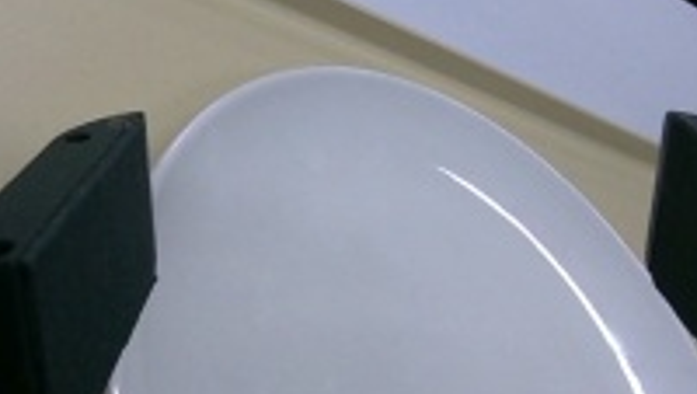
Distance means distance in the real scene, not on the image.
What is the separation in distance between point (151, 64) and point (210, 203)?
0.047m

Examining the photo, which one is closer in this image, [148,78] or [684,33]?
[148,78]

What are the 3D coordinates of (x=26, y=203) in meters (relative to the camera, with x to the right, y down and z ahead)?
(-0.032, 0.001, 0.076)

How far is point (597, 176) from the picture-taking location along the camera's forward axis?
0.339 metres

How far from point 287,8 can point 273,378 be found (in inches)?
5.13

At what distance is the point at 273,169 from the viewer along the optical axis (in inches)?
8.38

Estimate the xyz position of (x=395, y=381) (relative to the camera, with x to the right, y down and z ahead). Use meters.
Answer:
(0.012, 0.047, 0.202)

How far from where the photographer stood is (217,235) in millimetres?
191

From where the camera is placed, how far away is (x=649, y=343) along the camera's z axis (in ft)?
0.904

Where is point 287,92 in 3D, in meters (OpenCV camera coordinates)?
(-0.018, -0.031, 0.221)

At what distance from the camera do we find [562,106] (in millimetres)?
325

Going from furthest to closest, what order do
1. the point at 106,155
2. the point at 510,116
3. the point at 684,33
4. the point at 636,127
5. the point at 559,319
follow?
the point at 684,33
the point at 636,127
the point at 510,116
the point at 559,319
the point at 106,155

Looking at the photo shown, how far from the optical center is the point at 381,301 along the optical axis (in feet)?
0.704

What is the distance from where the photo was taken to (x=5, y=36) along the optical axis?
18.5 cm

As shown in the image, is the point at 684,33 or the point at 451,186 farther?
the point at 684,33

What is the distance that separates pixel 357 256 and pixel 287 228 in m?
0.023

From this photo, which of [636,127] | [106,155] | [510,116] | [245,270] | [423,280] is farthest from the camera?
[636,127]

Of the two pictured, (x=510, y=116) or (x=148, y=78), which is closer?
(x=148, y=78)

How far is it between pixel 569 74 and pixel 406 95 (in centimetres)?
17.0

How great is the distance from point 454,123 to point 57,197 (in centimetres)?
19.7

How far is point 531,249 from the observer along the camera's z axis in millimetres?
275

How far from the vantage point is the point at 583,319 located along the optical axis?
0.271m
